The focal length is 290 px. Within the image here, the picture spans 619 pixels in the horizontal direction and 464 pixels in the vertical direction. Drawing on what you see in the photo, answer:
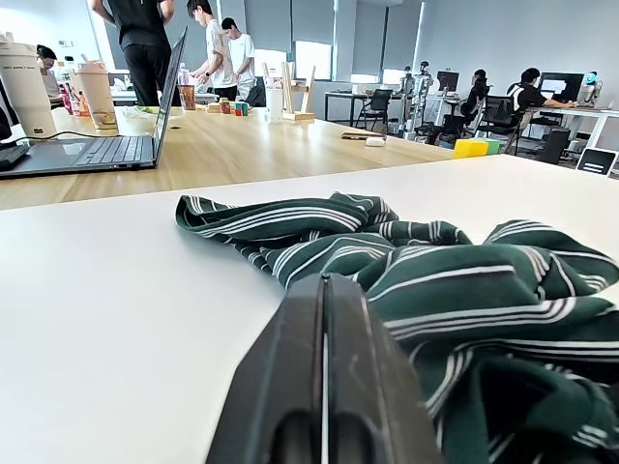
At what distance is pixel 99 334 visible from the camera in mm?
182

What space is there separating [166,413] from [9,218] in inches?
12.39

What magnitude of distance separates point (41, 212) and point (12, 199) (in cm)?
11.3

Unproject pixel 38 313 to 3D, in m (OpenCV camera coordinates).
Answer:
(-0.187, 0.041, 0.195)

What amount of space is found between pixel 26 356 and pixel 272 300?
0.145 metres

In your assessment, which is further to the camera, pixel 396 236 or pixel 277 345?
pixel 396 236

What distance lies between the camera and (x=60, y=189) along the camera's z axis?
40.5cm

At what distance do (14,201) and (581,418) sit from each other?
54.9cm

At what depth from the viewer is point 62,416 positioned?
14.2cm

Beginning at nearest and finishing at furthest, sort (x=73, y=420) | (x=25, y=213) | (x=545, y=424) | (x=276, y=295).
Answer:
(x=545, y=424) → (x=73, y=420) → (x=276, y=295) → (x=25, y=213)

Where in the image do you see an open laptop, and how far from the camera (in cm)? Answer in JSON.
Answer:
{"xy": [97, 149], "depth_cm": 56.3}

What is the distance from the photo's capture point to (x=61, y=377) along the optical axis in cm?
15.8

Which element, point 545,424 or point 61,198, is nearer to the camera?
point 545,424

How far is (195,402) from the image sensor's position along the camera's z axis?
150mm

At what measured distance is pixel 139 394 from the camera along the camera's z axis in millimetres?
153

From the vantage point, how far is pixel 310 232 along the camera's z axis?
0.765 ft

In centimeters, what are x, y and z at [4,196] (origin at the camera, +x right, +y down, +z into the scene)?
(-41.4, -7.4, 38.1)

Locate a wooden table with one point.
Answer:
(242, 135)

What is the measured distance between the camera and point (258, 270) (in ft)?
0.779
